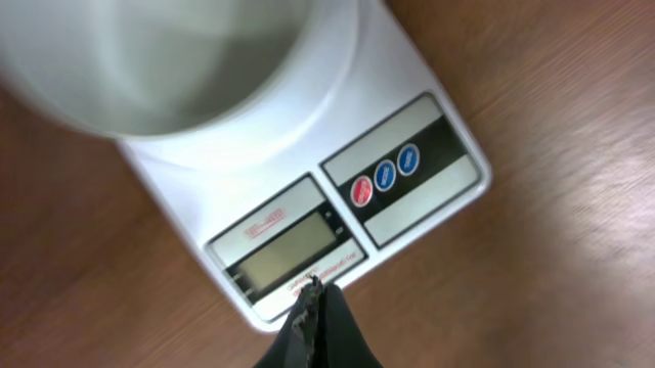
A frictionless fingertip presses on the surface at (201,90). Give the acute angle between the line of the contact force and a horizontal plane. Approx. 82°.
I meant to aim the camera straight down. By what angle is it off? Approx. 2°.
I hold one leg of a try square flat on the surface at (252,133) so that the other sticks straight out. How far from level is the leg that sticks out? Approx. 69°.
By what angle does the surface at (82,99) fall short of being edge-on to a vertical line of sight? Approx. 12°.
